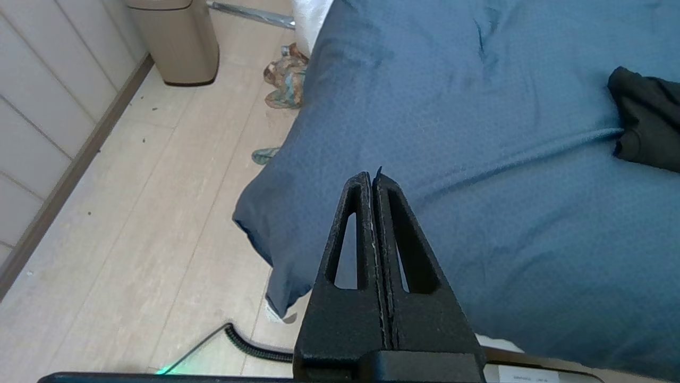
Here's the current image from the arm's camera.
### Tell me which of the point at column 48, row 351 and the point at column 497, row 222 is more distant from the lens.
point at column 48, row 351

### Can you see whether the point at column 269, row 77 or the point at column 640, row 214 is farther from the camera?
point at column 269, row 77

### In terms of depth, which comes first from the camera: the point at column 257, row 121 or the point at column 616, row 57?
point at column 616, row 57

### For this image, determine the depth of the point at column 477, row 192. (in cm) Digits only.
34.6

### How far from the point at column 257, row 121 is the point at column 497, row 222 (cm)? Digits only.
95.5

